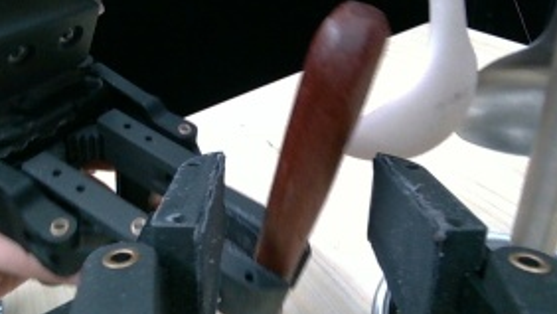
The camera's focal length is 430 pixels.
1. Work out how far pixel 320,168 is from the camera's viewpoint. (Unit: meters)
approx. 0.102 m
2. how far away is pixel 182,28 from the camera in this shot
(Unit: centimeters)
approx. 103.2 cm
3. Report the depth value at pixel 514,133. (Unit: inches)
approx. 9.2 in
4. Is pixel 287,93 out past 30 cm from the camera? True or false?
true
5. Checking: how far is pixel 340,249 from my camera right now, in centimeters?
approx. 31.4 cm
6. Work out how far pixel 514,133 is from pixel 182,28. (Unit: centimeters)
approx. 92.5 cm
